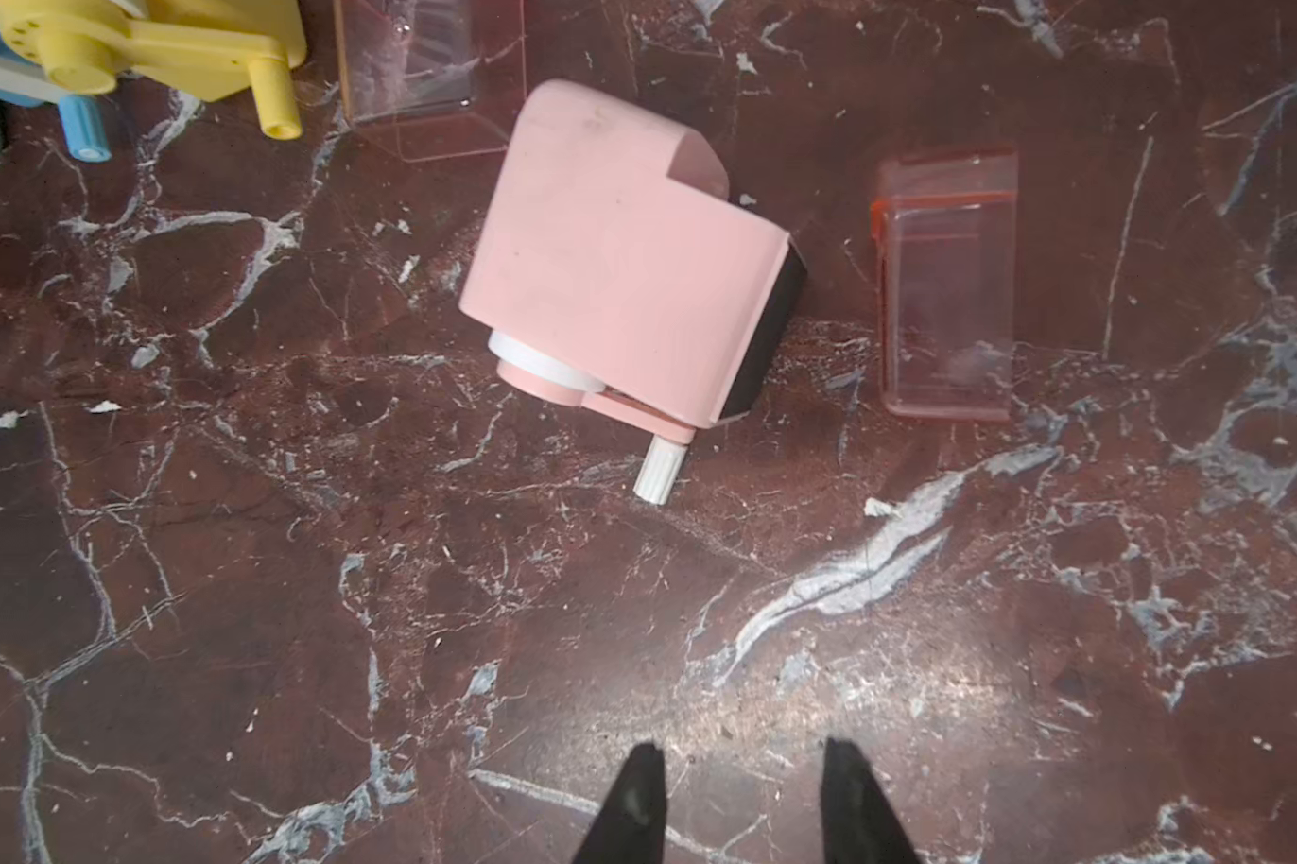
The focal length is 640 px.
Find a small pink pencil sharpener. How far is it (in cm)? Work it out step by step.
Position in the image: (632, 288)
Endpoints: (521, 389), (718, 160)
Apparent size = sqrt((718 - 521)^2 + (389 - 160)^2) = 302 px
Actual size: about 8.1 cm
Depth = focal length * actual size / apparent size = 640 * 8.1 / 302 = 17.2 cm
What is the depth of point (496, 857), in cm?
23.0
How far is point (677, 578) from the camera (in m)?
0.21
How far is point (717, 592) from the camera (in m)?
0.21
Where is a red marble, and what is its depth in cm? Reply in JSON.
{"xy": [1231, 639], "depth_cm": 18.6}
